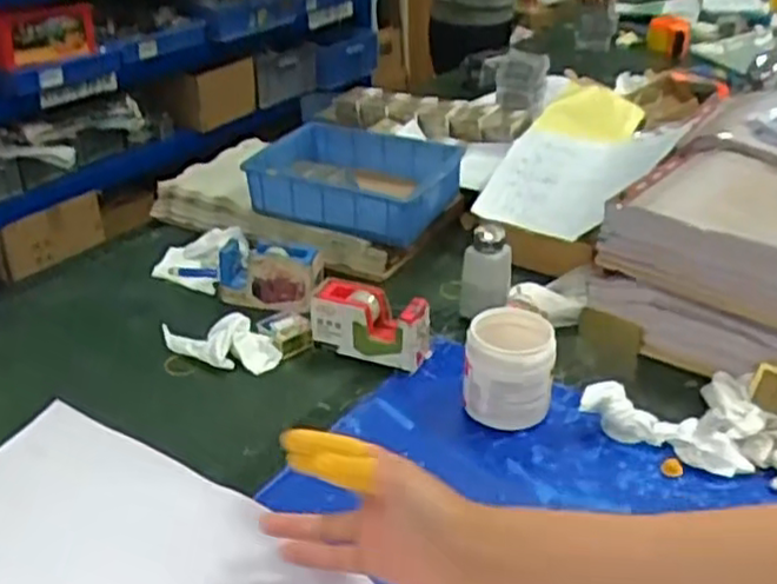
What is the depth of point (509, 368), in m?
0.826
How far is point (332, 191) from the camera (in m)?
1.114
